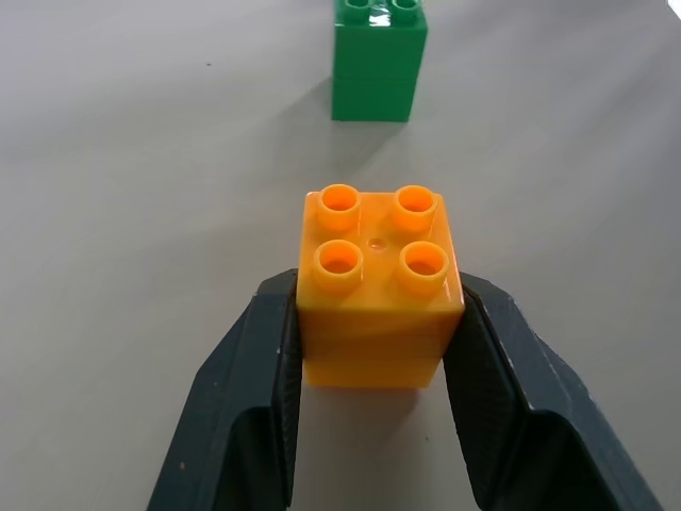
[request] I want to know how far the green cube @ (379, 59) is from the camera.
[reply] 15.6cm
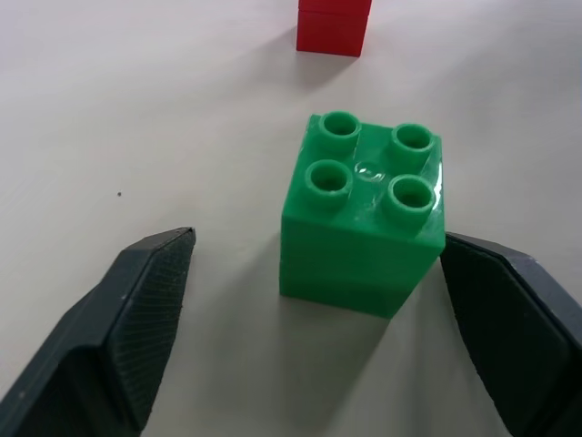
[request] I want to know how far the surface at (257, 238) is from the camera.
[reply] 11.1cm
